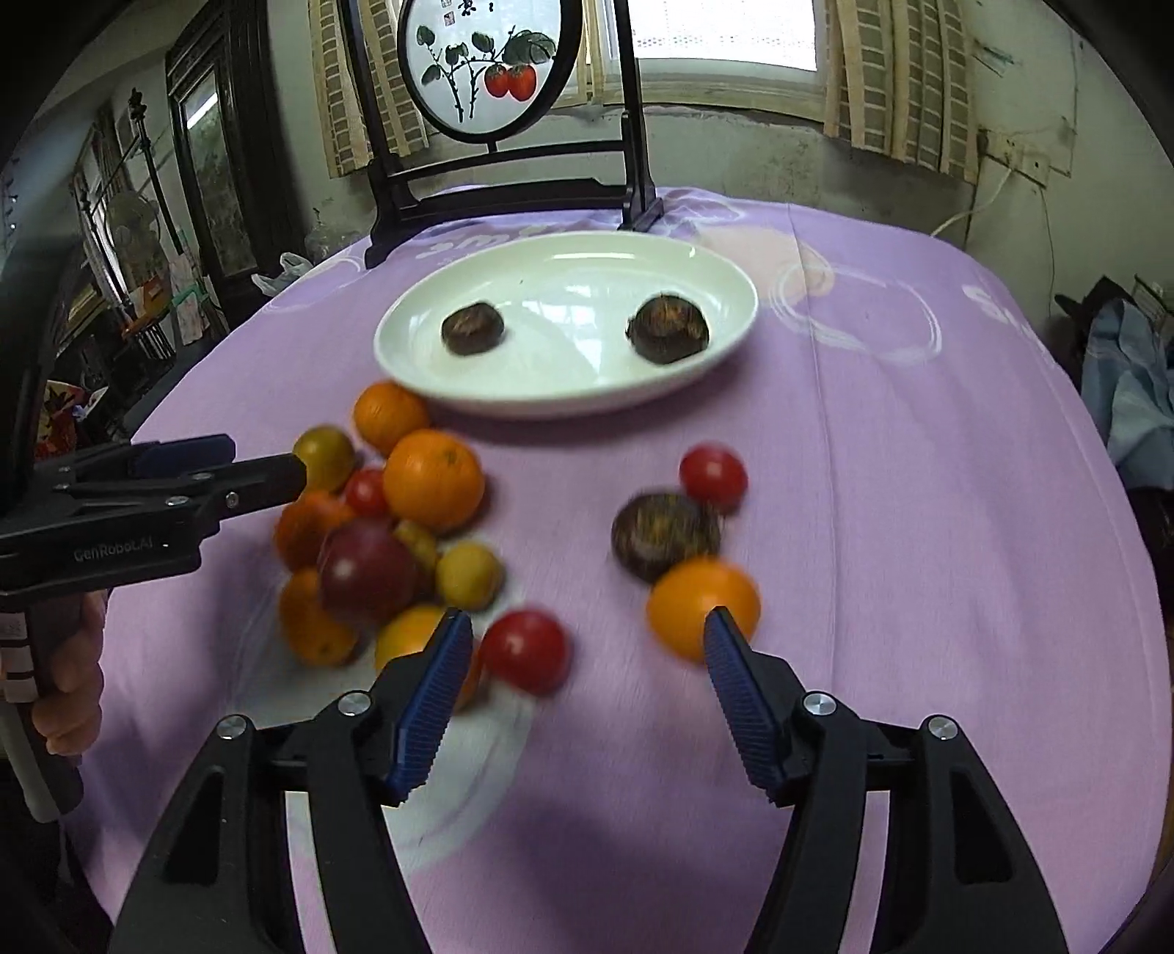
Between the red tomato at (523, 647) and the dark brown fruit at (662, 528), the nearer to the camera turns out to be the red tomato.
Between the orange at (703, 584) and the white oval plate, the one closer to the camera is the orange.
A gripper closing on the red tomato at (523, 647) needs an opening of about 3.0 cm.
